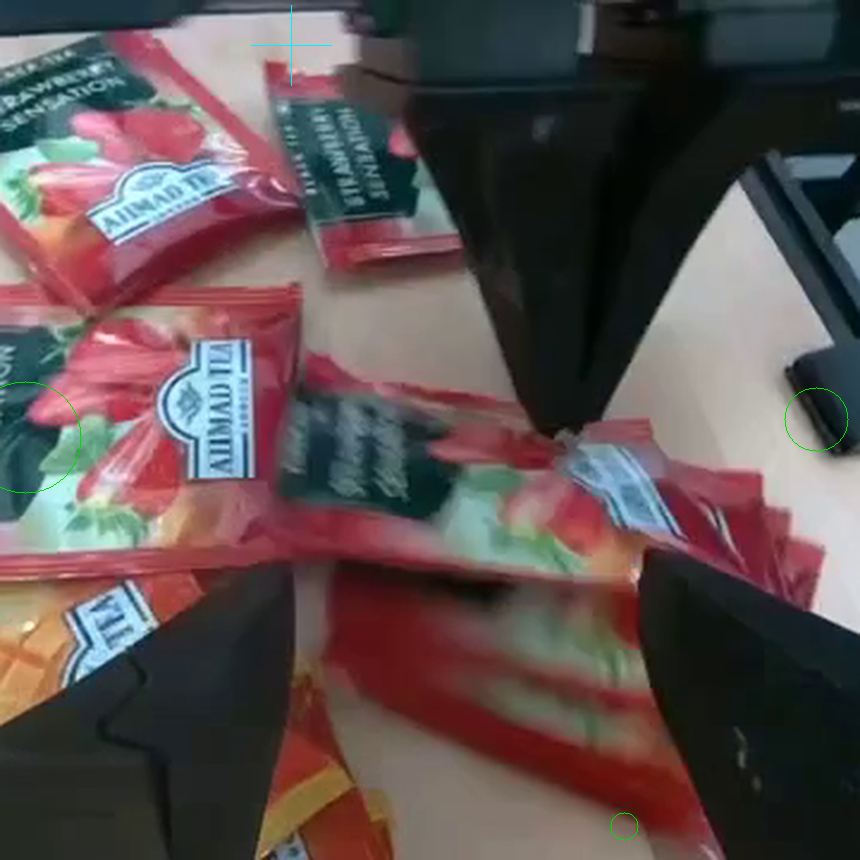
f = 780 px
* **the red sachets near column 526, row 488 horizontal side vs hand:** right
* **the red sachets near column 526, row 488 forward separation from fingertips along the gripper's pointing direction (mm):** 24
